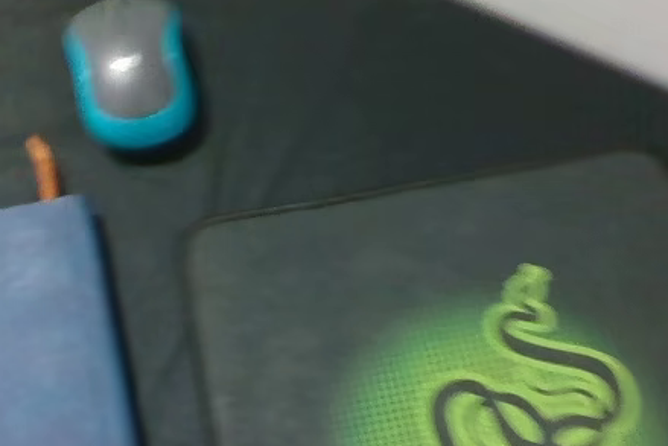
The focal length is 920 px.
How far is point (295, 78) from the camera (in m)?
0.50
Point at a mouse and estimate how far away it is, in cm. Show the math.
Pixel: (131, 73)
Endpoints: (73, 84), (188, 62)
Span in the image = √((188 − 73)² + (84 − 62)²) = 117 px
Physical span ≈ 6.0 cm
Depth = focal length × physical span / span in the image = 920 × 6.0 / 117 = 47.2 cm
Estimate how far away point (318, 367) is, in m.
0.43
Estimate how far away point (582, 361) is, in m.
0.42
